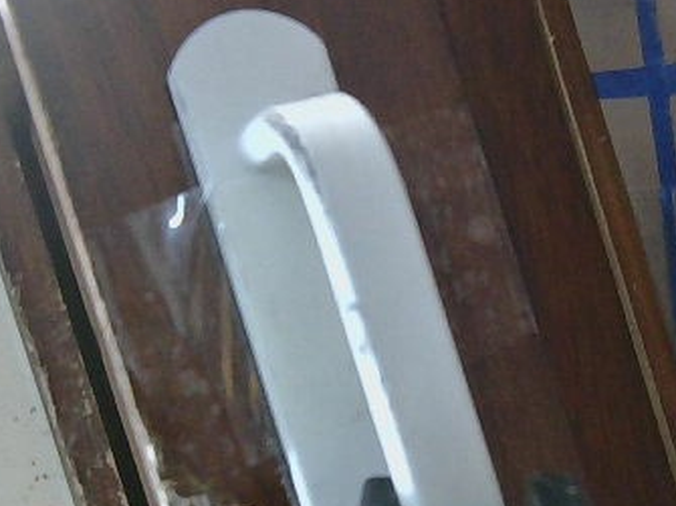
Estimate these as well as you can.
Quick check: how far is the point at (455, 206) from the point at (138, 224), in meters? 0.062 m
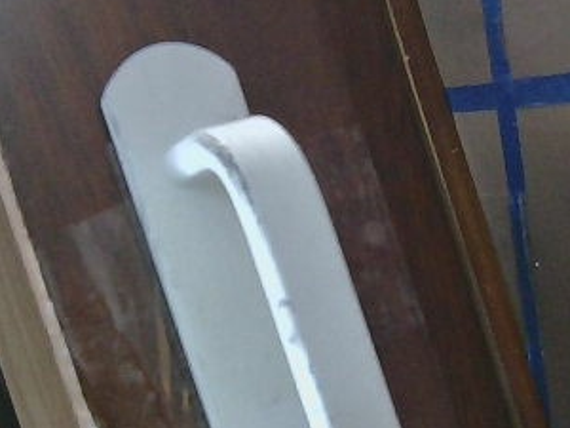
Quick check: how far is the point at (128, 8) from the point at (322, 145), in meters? 0.045 m
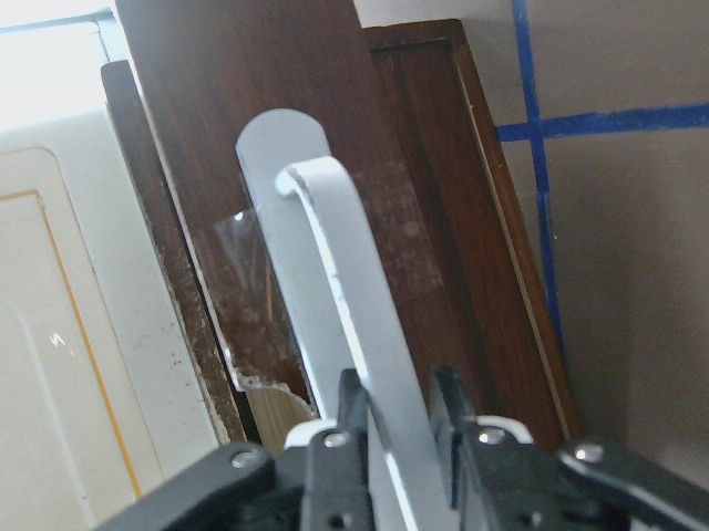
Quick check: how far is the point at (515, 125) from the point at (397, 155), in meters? 0.134 m
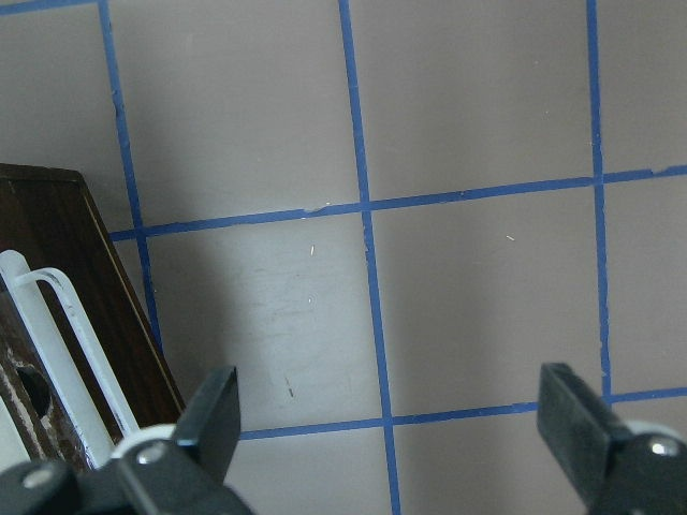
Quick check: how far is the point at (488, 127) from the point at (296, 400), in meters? 0.349 m
